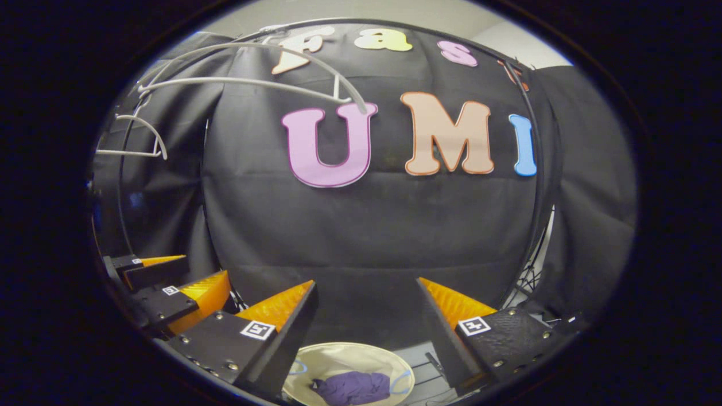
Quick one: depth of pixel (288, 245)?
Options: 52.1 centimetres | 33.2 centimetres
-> 52.1 centimetres
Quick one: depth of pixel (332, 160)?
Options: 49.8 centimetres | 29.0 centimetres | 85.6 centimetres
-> 49.8 centimetres
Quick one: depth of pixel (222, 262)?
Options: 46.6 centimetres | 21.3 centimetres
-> 46.6 centimetres
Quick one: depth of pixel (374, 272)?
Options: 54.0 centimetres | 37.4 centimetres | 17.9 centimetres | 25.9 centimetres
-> 54.0 centimetres
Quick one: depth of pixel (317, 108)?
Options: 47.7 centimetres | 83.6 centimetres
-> 47.7 centimetres
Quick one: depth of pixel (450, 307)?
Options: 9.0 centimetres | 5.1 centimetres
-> 9.0 centimetres
